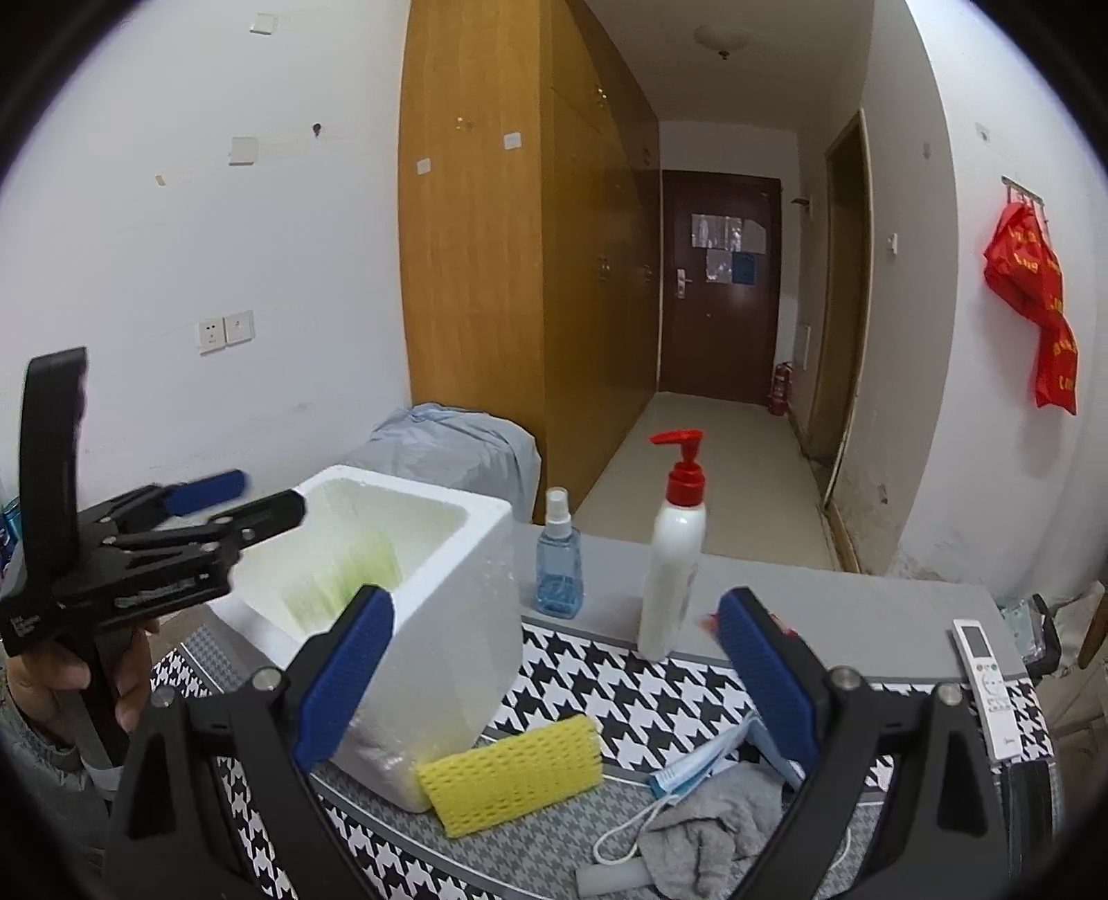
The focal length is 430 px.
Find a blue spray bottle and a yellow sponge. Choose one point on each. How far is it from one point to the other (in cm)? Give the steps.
Blue spray bottle: at (559, 561), depth ≈ 37.1 cm
Yellow sponge: at (513, 772), depth ≈ 20.6 cm
Difference across the image ≈ 10.4 cm
Depth difference = 37.1 - 20.6 = 16.5 cm
Straight-line distance = sqrt(difference across the image^2 + depth difference^2) = sqrt(10.4^2 + 16.5^2) = 19.5 cm
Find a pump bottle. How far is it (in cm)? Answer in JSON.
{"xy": [676, 554], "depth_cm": 29.0}
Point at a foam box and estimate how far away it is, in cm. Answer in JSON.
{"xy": [444, 624], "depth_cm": 21.1}
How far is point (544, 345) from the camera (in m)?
1.36
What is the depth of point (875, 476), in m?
1.30
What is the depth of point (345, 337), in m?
1.25
